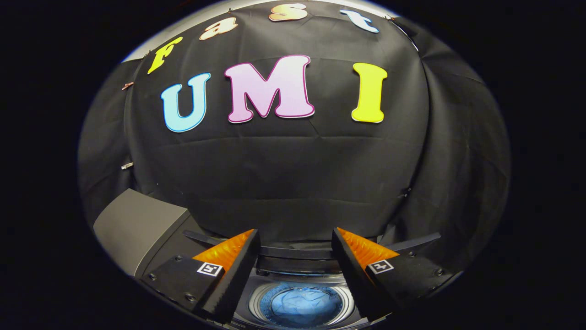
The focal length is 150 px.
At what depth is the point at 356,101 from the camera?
517 mm

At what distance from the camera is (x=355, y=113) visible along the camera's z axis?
54.2 centimetres

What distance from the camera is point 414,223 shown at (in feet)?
2.01

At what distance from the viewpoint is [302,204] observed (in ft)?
2.49

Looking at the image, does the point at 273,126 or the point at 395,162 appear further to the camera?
the point at 395,162

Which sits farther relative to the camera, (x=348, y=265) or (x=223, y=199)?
(x=223, y=199)

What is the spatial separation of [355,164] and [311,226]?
1.617ft

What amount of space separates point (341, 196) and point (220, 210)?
0.70 meters

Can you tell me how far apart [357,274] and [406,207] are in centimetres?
92.3

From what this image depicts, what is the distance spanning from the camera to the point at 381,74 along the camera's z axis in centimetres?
44.2

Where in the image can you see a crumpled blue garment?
(302,306)

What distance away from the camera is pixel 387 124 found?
1.828 feet

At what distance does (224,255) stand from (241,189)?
67.2 cm

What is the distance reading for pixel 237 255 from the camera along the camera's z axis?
9.0 cm

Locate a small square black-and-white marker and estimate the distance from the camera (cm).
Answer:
(210,268), 5.9 cm

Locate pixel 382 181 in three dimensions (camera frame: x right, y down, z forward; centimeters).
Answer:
(44.8, 6.2, 68.9)

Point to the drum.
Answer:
(256, 300)

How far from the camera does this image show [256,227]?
858 mm

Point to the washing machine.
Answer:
[274,316]

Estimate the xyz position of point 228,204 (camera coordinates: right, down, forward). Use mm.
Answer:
(-388, 217, 771)

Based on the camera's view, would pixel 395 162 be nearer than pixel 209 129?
No
